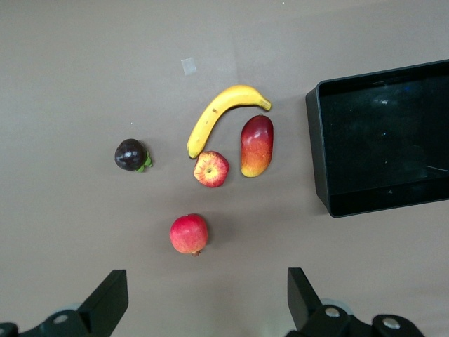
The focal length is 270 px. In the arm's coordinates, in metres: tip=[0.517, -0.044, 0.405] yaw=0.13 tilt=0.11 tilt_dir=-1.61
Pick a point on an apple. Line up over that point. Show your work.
Apple: pixel (211, 168)
Going straight down, the gripper lands at: (224, 168)
Gap right in the image: about -0.024 m
Gap up in the image: about -0.001 m
Image right, in the arm's axes = (cos(yaw), sin(yaw)) = (cos(0.13), sin(0.13)) = (0.992, 0.130)
Image up, in the arm's axes = (-sin(yaw), cos(yaw)) = (-0.130, 0.992)
Move = gap right * image right + gap up * image up = -0.024 * (0.992, 0.130) + (-0.001) * (-0.130, 0.992) = (-0.024, -0.004) m
Goal = tip + move = (0.517, -0.044) + (-0.024, -0.004) = (0.493, -0.048) m
Length of the move = sqrt((-0.024)^2 + (-0.004)^2) = 0.024 m
Lined up before the move (within 0.02 m)? 0.024 >= 0.02, so no
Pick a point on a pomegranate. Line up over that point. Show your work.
Pomegranate: pixel (189, 228)
Going straight down, the gripper lands at: (224, 168)
Gap right in the image: about -0.071 m
Gap up in the image: about -0.119 m
Image right, in the arm's axes = (cos(yaw), sin(yaw)) = (cos(0.13), sin(0.13)) = (0.992, 0.130)
Image up, in the arm's axes = (-sin(yaw), cos(yaw)) = (-0.130, 0.992)
Move = gap right * image right + gap up * image up = -0.071 * (0.992, 0.130) + (-0.119) * (-0.130, 0.992) = (-0.055, -0.127) m
Goal = tip + move = (0.517, -0.044) + (-0.055, -0.127) = (0.462, -0.171) m
Length of the move = sqrt((-0.055)^2 + (-0.127)^2) = 0.138 m
Lined up before the move (within 0.02 m)? 0.138 >= 0.02, so no
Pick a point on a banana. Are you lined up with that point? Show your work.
Banana: pixel (237, 95)
Going straight down, the gripper lands at: (224, 168)
Gap right in the image: about 0.028 m
Gap up in the image: about 0.135 m
Image right, in the arm's axes = (cos(yaw), sin(yaw)) = (cos(0.13), sin(0.13)) = (0.992, 0.130)
Image up, in the arm's axes = (-sin(yaw), cos(yaw)) = (-0.130, 0.992)
Move = gap right * image right + gap up * image up = 0.028 * (0.992, 0.130) + 0.135 * (-0.130, 0.992) = (0.010, 0.138) m
Goal = tip + move = (0.517, -0.044) + (0.010, 0.138) = (0.527, 0.094) m
Length of the move = sqrt(0.010^2 + 0.138^2) = 0.138 m
Lined up (within 0.02 m)? 0.138 >= 0.02, so no
